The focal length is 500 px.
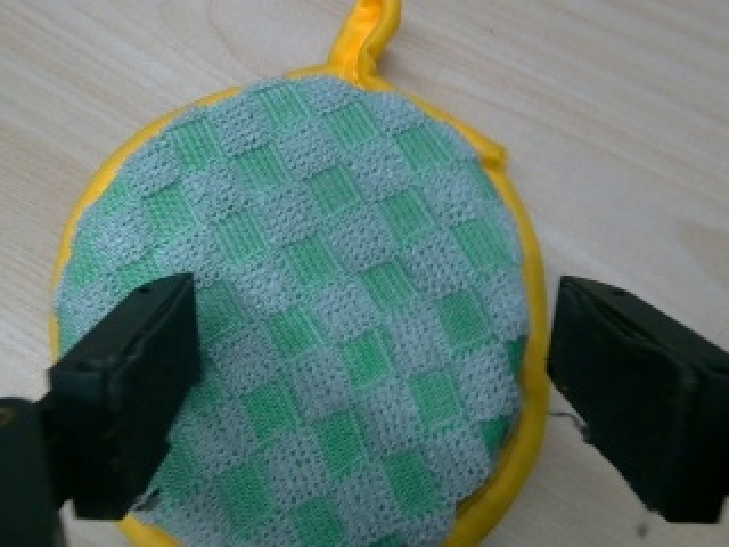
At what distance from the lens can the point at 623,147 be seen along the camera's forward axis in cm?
14.5

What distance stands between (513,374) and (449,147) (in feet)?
0.17

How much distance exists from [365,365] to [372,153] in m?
0.04

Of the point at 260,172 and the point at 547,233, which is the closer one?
the point at 260,172

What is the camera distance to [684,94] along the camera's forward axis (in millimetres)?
149

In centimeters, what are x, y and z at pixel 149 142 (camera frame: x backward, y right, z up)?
(-10.5, -4.7, 2.9)

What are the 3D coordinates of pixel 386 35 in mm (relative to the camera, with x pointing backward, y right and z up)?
(-136, 6, 65)

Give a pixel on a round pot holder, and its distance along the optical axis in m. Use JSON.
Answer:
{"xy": [306, 308], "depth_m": 0.100}

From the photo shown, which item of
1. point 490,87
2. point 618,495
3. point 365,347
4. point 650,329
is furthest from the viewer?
point 490,87

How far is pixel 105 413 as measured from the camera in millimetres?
59

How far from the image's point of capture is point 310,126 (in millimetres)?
108

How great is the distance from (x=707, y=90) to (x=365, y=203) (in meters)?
0.12

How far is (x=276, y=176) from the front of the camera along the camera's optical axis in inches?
4.11

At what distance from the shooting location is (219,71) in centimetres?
14.5

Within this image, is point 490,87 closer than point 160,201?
No

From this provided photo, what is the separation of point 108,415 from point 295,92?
7.9 cm

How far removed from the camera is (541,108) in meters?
0.15

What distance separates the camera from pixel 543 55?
15.0 centimetres
